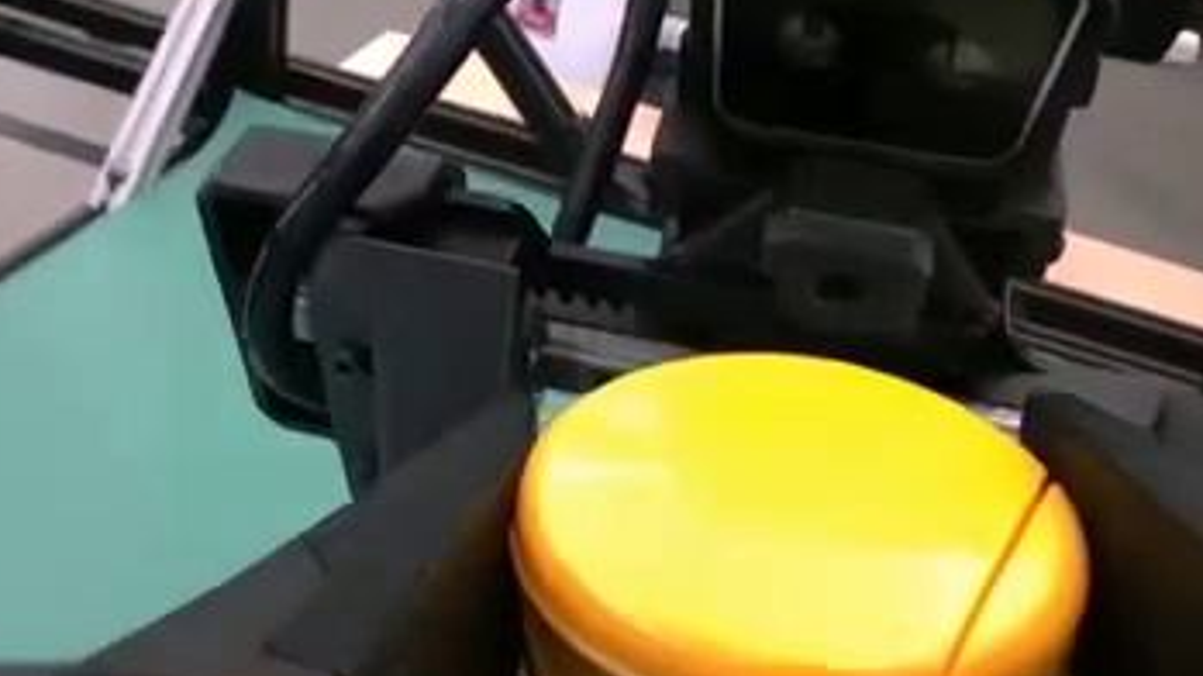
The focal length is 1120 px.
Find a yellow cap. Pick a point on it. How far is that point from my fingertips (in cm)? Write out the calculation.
Where the fingertips would meet: pixel (774, 435), depth ~ 10.9 cm
Yellow cap: pixel (804, 539), depth ~ 8.6 cm
Ahead = object depth - fingertip depth = 8.6 - 10.9 = -2.3 cm
Right of the fingertips ~ 0.0 cm
Down from the fingertips ~ 0.4 cm
Distance = sqrt(ahead**2 + right**2 + down**2) = sqrt((-2.3)**2 + 0.0**2 + 0.4**2) = 2.3 cm
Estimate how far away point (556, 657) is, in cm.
8.3
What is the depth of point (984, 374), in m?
0.17
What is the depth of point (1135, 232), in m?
2.57
